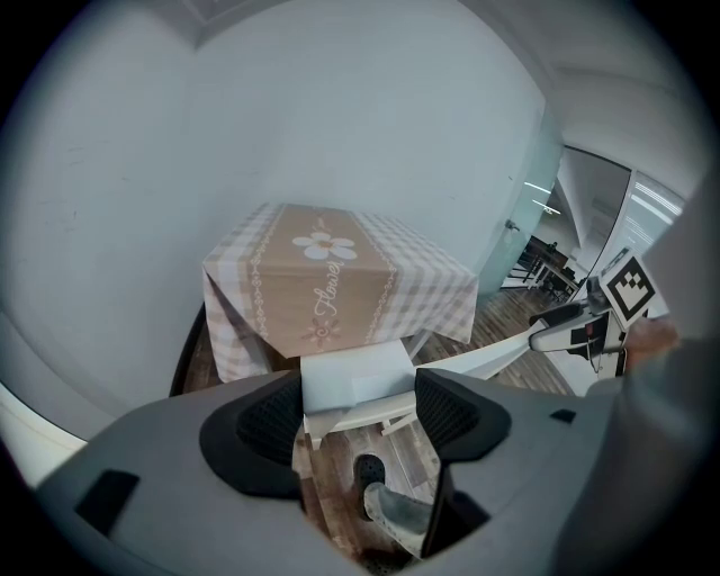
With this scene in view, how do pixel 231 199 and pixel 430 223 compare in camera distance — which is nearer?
pixel 231 199

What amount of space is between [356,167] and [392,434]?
4.302ft

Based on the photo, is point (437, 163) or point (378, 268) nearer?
point (378, 268)

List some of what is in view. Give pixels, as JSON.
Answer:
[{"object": "back rail", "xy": [494, 357]}]

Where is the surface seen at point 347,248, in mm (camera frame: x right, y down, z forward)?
(-42, -105, 447)

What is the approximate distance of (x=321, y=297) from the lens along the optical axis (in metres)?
0.386

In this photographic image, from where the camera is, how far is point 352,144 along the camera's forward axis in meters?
0.652

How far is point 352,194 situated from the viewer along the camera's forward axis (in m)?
0.801

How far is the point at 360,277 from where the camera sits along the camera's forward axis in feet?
1.277

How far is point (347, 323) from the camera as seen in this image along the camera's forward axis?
1.521ft

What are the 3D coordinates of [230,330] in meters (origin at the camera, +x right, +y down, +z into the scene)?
(-0.323, 0.105, 0.347)

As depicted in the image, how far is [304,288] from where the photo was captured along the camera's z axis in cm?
35.9

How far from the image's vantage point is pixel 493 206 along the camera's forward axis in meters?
1.157

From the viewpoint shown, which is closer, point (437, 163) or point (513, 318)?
point (437, 163)

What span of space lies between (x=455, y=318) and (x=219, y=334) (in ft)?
2.576

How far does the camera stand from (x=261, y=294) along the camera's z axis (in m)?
0.330

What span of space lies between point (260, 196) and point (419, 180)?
84.2cm

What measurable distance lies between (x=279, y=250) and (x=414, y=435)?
3.259 ft
